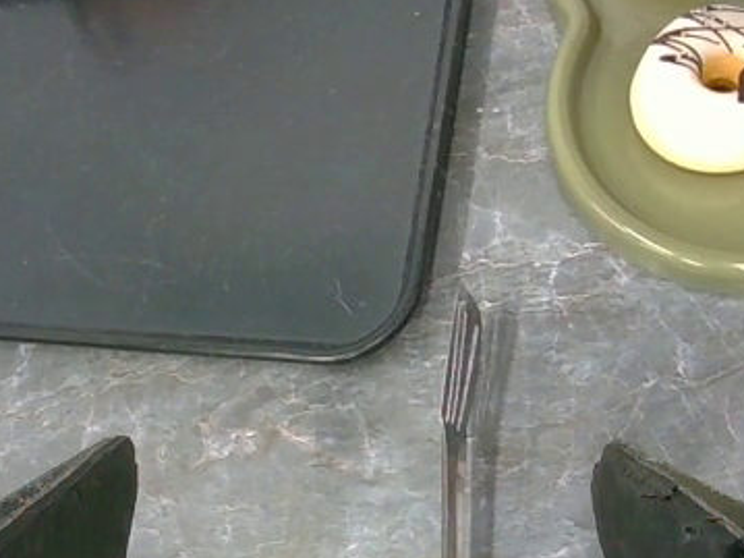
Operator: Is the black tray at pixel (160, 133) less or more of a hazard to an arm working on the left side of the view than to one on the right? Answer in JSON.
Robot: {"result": "more"}
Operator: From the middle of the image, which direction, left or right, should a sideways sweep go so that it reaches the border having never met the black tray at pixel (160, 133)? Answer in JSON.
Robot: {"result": "right"}
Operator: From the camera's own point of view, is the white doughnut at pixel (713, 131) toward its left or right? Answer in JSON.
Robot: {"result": "right"}
